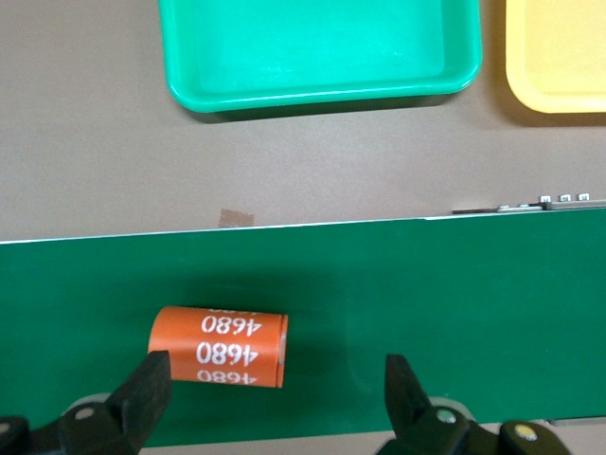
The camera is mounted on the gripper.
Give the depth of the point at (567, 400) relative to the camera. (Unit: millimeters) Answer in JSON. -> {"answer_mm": 262}
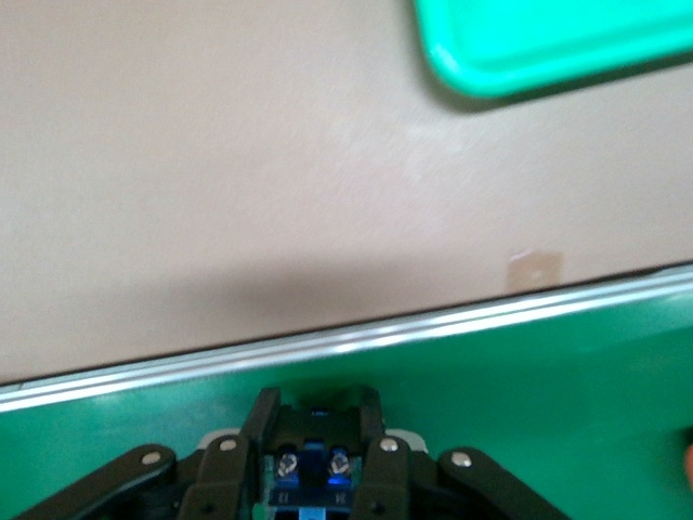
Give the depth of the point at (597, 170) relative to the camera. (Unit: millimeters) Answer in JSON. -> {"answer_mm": 219}
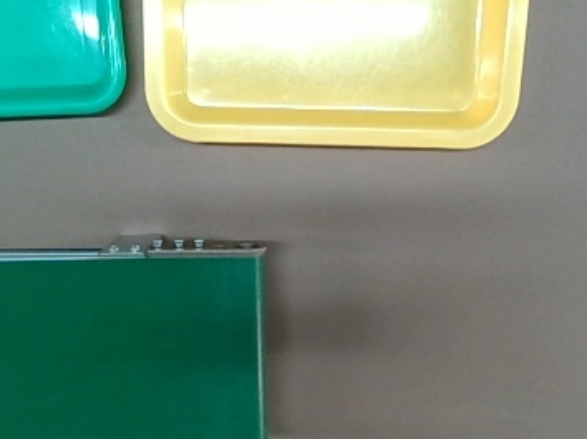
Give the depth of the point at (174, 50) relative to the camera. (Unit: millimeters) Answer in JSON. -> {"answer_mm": 472}
